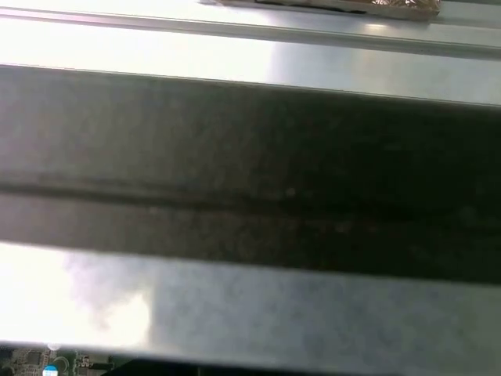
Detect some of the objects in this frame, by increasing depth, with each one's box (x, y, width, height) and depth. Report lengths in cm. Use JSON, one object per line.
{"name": "silver metal bar", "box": [0, 18, 501, 87], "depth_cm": 20.1}
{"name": "silver metal bar", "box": [0, 8, 501, 52], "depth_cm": 20.4}
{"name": "silver metal bar", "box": [0, 0, 501, 49], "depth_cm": 20.5}

